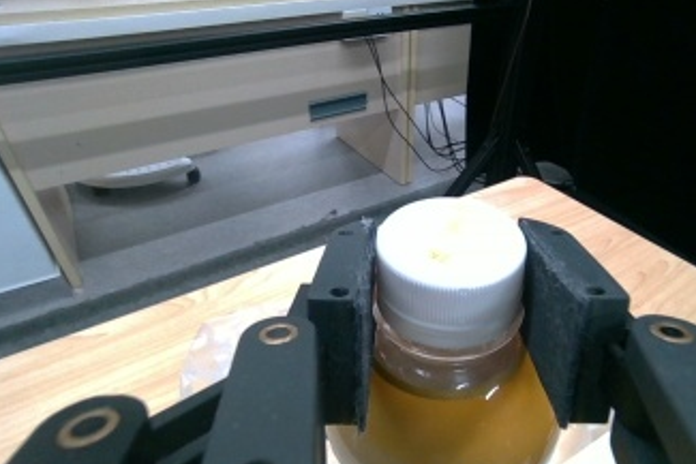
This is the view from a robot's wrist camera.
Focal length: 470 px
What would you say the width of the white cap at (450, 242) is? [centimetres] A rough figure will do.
It measures about 3 centimetres.

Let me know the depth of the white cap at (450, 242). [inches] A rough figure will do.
The white cap at (450, 242) sits about 4 inches away.

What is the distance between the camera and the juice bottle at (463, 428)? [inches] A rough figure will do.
About 4 inches from the camera.

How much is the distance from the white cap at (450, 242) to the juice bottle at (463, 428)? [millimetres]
About 36 millimetres.

